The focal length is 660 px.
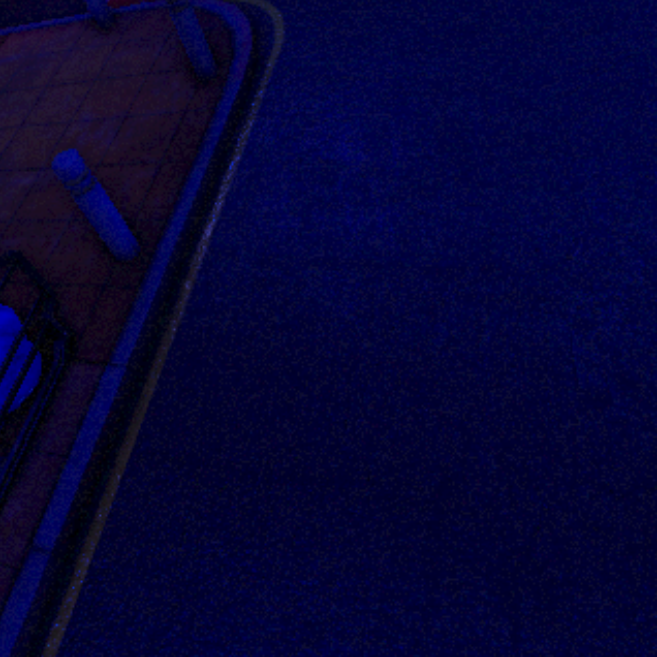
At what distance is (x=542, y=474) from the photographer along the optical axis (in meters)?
3.89

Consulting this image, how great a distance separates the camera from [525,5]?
606 centimetres

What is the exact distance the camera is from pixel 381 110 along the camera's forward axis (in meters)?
5.72

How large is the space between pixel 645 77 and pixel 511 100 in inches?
36.1

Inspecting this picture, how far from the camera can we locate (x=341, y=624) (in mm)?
3671

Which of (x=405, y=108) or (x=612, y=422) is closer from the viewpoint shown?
(x=612, y=422)

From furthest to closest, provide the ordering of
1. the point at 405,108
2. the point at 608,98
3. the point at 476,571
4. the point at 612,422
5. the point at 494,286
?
the point at 405,108 → the point at 608,98 → the point at 494,286 → the point at 612,422 → the point at 476,571

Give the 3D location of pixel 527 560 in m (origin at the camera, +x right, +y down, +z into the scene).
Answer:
(0.92, 1.09, 3.69)

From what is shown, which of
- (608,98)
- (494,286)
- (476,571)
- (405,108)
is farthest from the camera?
(405,108)

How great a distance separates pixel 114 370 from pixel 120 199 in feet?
5.86

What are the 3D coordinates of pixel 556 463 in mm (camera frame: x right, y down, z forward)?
(1145, 665, 3906)

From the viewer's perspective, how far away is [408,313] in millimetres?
4576

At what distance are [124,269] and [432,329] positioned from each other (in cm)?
238

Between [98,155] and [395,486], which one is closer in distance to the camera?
[395,486]

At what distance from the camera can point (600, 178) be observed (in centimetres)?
484

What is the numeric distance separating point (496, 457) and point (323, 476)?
0.96 meters

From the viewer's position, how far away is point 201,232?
5392mm

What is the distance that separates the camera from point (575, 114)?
521 centimetres

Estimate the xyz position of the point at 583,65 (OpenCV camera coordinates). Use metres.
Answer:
(1.98, -2.13, 5.48)

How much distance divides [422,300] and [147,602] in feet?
8.21

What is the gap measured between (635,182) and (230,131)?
3242 mm

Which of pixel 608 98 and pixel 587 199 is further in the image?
pixel 608 98

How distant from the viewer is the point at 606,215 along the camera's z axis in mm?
4674
